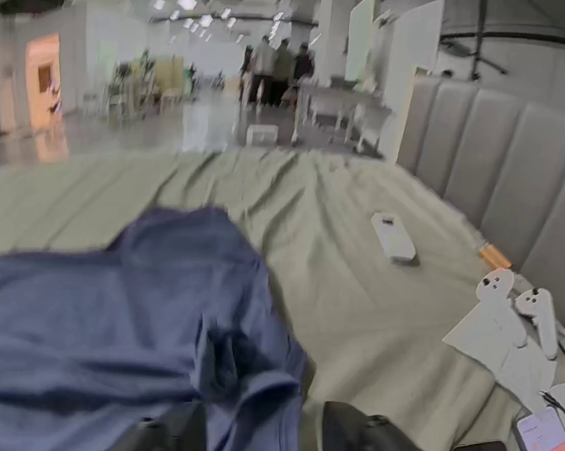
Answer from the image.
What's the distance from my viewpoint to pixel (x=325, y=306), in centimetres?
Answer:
30.1
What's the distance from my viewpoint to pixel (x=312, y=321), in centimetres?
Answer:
28.0
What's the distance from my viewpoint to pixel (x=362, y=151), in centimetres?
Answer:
326.3
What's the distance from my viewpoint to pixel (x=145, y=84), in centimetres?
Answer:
544.2
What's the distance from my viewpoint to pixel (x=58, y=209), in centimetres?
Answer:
45.0
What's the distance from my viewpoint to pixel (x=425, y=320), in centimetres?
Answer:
29.8
